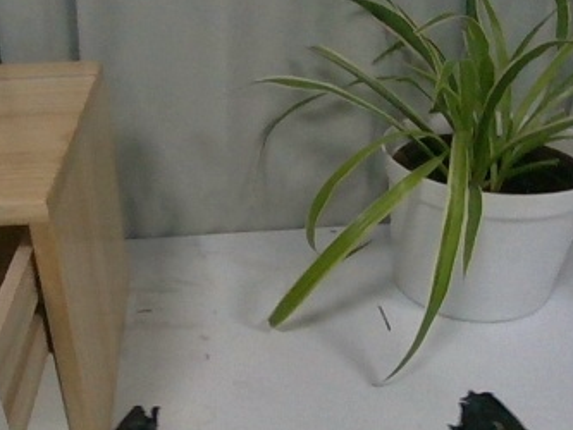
> What's nearer the camera in this picture, the surface at (x=59, y=351) or the surface at (x=250, y=59)?
surface at (x=59, y=351)
> Out of the surface at (x=381, y=74) and the surface at (x=434, y=423), which one is the farther away?
surface at (x=381, y=74)
> Quick check: how far is the surface at (x=381, y=74) from the surface at (x=542, y=370) (cm)? Leave out the unit.
29.7
> What is the depth value of the surface at (x=181, y=367) (cm)? Leave out the unit.
55.2
> How far does the camera sit from the surface at (x=542, y=370) (cm)? Leave out the unit.
56.4
> Need depth of the surface at (x=558, y=143) from the camera. (in cm) Leave out the unit.
62.0
